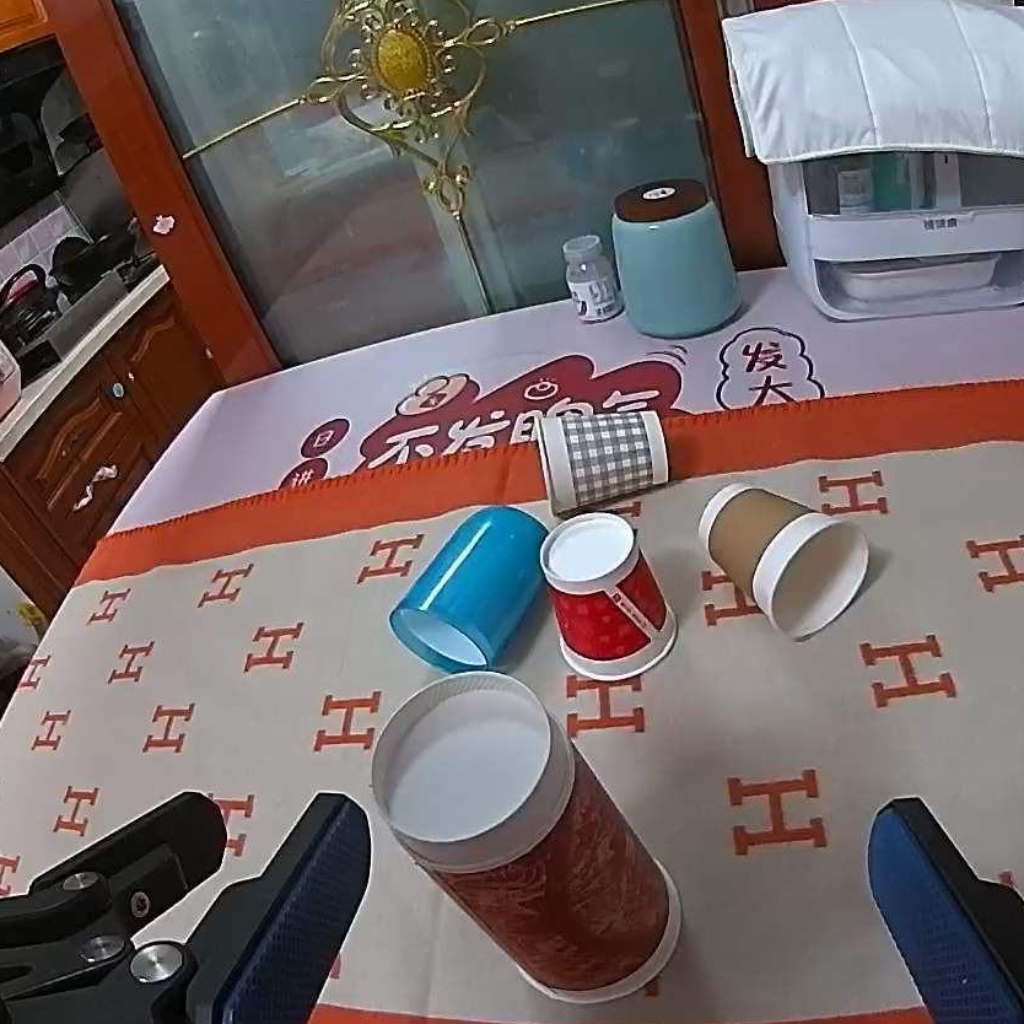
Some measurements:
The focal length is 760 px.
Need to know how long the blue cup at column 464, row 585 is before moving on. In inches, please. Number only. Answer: 4.8
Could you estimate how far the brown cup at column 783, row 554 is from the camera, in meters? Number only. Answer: 0.403
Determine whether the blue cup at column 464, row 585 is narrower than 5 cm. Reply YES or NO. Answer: NO
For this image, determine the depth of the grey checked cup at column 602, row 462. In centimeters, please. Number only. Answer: 52.3
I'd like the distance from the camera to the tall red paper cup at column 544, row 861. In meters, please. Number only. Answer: 0.235
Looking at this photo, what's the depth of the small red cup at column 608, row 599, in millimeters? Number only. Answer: 415
